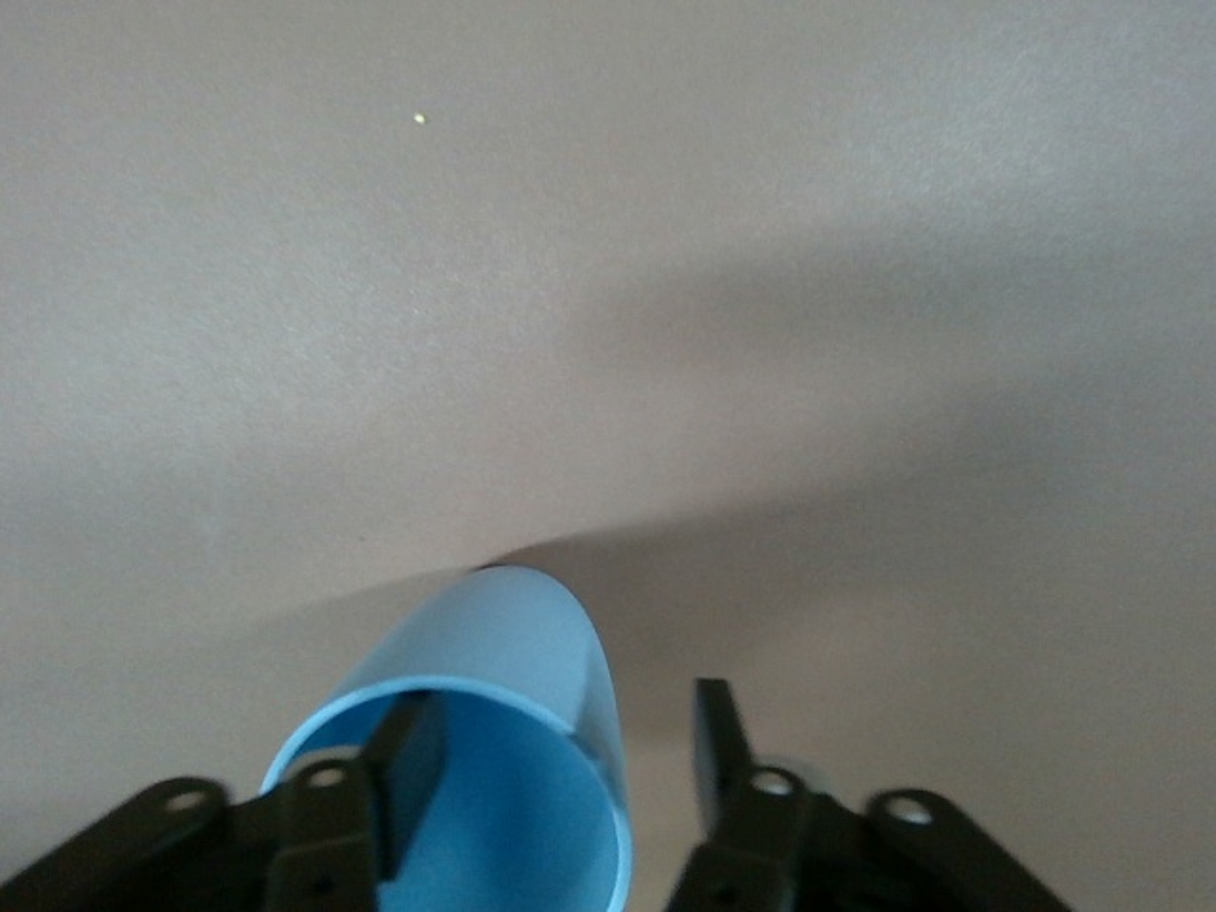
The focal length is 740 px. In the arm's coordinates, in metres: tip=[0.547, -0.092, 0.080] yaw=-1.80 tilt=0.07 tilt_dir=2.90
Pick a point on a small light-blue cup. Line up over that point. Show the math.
Small light-blue cup: at (525, 825)
Where the gripper would land: (581, 627)
Error right in the picture ≈ -0.016 m
Error up in the picture ≈ -0.043 m
Picture right, in the arm's axes = (cos(yaw), sin(yaw)) = (cos(-1.80), sin(-1.80)) = (-0.227, -0.974)
Picture up, in the arm's axes = (-sin(yaw), cos(yaw)) = (0.974, -0.227)
Move = error right · picture right + error up · picture up = -0.016 · (-0.227, -0.974) + (-0.043) · (0.974, -0.227) = (-0.038, 0.025) m
New position = tip + move = (0.547, -0.092) + (-0.038, 0.025) = (0.509, -0.067) m
Distance to move = √((-0.038)² + 0.025²) = 0.045 m
Lined up to begin with (within 0.02 m)? 0.045 ≥ 0.02, so no
